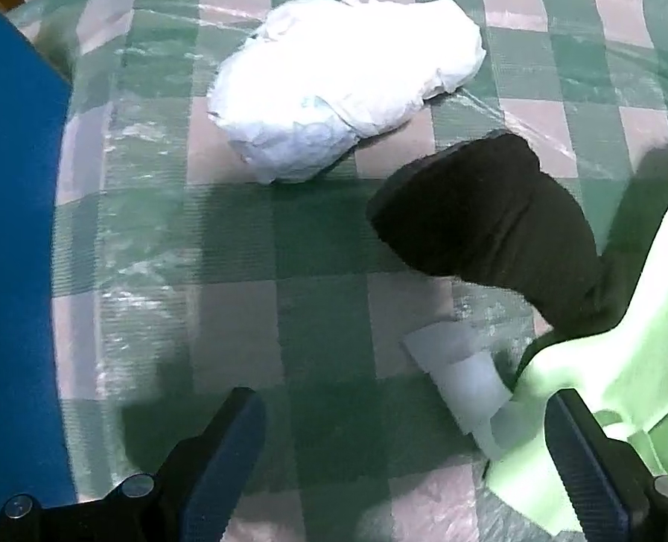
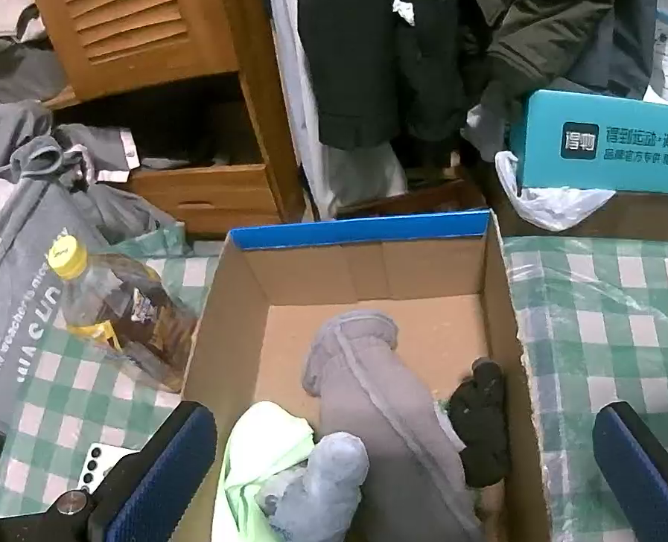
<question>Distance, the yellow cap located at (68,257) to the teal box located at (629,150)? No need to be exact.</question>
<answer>roughly 648 mm</answer>
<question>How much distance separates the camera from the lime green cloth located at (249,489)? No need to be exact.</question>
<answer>The lime green cloth located at (249,489) sits about 304 mm away.</answer>
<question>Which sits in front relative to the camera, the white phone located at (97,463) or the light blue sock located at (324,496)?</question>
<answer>I'd say the light blue sock.</answer>
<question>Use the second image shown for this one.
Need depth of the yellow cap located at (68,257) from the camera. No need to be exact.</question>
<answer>Roughly 297 mm from the viewpoint.</answer>
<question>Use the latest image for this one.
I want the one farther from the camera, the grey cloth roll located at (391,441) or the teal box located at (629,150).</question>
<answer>The more distant is the teal box.</answer>
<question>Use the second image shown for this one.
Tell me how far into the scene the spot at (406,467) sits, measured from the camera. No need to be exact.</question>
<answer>Roughly 270 mm from the viewpoint.</answer>
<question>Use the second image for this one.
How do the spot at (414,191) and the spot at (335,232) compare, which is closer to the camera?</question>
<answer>It's the spot at (335,232).</answer>
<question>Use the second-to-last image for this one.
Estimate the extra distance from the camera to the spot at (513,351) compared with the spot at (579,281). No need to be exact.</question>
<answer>Depth difference is 24 mm.</answer>
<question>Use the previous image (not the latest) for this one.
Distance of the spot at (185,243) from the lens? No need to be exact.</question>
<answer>The spot at (185,243) sits about 147 mm away.</answer>
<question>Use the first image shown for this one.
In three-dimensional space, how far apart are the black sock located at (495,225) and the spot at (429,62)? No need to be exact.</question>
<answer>Approximately 56 mm.</answer>
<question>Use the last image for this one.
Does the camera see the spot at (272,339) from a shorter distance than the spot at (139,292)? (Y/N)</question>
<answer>N</answer>
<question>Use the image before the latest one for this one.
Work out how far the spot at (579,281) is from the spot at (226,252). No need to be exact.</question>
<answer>Roughly 114 mm in a straight line.</answer>
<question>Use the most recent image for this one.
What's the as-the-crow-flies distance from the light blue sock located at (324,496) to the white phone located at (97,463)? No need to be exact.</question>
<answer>Roughly 271 mm.</answer>
